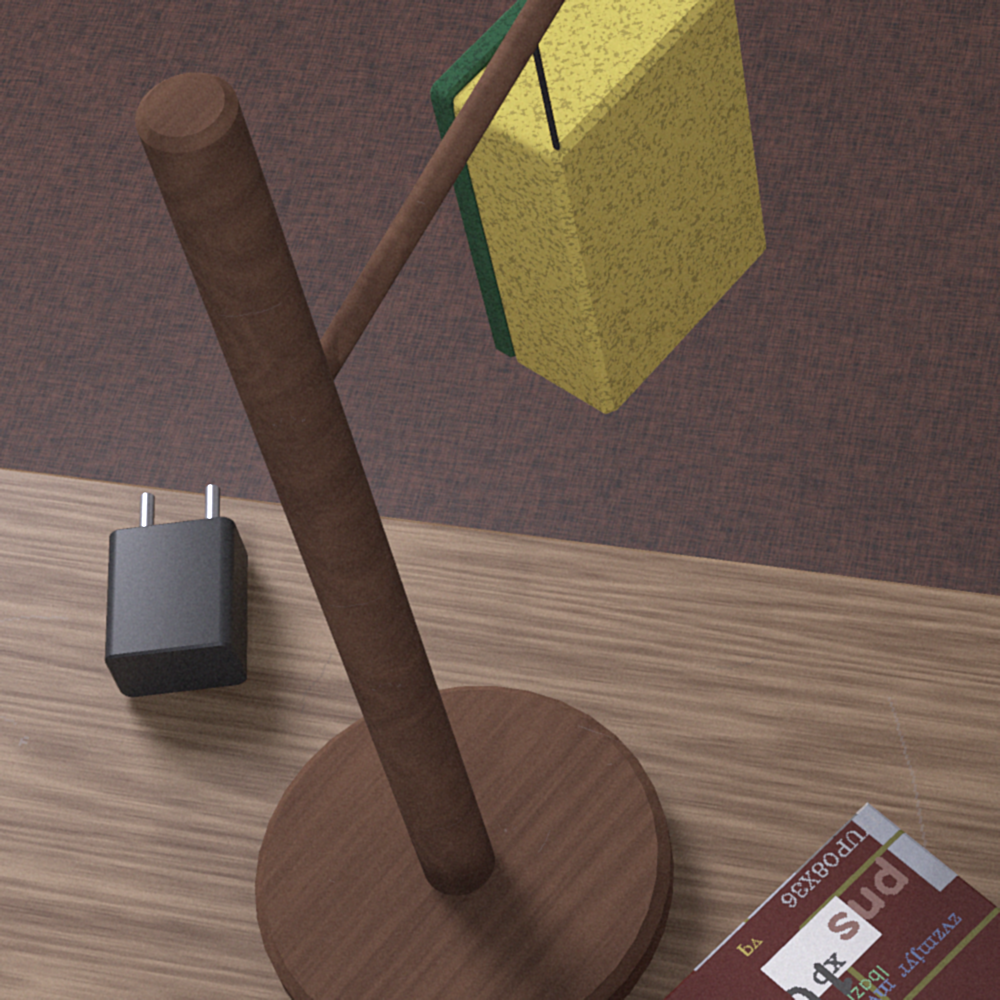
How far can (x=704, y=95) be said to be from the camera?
2.224ft

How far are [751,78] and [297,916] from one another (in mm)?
1120

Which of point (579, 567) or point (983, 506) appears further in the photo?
point (983, 506)

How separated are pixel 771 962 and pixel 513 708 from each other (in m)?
0.138

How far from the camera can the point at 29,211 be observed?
1.844 metres

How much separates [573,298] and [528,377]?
1.030 metres

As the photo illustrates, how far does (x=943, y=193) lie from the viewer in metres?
1.742

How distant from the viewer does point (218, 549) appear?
83.0 centimetres

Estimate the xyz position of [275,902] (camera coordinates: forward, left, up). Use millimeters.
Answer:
(776, 58, -104)

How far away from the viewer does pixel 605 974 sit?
29.56 inches

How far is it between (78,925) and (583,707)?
0.480 feet

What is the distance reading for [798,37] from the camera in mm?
1826

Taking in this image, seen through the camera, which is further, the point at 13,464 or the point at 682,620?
the point at 13,464

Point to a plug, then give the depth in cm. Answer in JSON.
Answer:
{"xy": [177, 603], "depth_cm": 82.2}

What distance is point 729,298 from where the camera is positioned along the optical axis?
1.723 m

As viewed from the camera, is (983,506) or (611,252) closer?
(611,252)

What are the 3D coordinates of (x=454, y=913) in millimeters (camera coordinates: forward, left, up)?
(767, 12, -105)

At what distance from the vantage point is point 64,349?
1.779 m
